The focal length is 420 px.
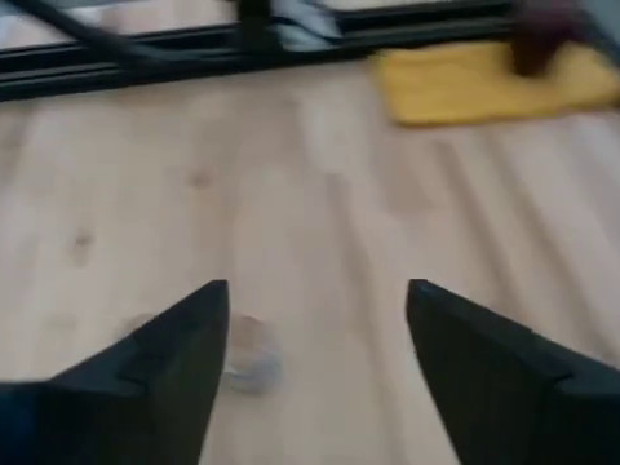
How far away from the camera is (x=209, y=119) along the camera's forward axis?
436 millimetres

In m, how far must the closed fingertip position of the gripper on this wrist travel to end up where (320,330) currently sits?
0.21

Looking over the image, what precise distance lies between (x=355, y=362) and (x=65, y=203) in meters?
0.30

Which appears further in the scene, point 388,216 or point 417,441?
point 388,216

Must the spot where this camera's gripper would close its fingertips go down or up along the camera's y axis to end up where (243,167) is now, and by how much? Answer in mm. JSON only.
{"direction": "up", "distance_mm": 81}

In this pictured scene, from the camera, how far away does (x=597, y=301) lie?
1.090 ft

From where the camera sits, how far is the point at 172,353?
67 mm

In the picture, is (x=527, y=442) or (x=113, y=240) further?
(x=113, y=240)

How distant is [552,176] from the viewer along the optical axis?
0.40 meters

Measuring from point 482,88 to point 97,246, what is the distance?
0.41 metres

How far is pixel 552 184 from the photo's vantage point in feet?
1.29

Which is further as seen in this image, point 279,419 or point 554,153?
point 554,153

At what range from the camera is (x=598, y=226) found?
368 millimetres

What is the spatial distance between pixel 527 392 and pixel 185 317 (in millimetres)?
59

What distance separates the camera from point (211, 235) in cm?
36.0

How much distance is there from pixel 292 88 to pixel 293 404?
12.88 inches

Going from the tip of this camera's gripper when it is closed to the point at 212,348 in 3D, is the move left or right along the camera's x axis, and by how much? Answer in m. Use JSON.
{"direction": "left", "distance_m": 0.024}

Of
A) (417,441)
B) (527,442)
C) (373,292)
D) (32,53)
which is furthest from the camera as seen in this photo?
(32,53)

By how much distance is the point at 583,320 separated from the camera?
0.32m

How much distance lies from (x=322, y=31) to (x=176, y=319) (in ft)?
1.55

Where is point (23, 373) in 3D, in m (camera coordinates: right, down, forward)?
(-0.212, 0.105, 0.296)

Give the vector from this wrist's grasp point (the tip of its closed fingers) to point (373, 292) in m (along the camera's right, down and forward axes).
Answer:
(0.046, 0.029, 0.224)

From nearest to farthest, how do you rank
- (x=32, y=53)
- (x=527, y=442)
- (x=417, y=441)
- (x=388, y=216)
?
(x=527, y=442) < (x=417, y=441) < (x=388, y=216) < (x=32, y=53)

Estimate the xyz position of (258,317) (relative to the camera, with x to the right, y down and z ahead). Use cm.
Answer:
(-4.0, 6.5, 32.2)

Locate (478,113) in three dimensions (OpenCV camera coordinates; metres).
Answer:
(0.169, -0.120, 0.432)

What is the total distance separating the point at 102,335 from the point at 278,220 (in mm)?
169

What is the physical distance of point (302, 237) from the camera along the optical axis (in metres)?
0.36
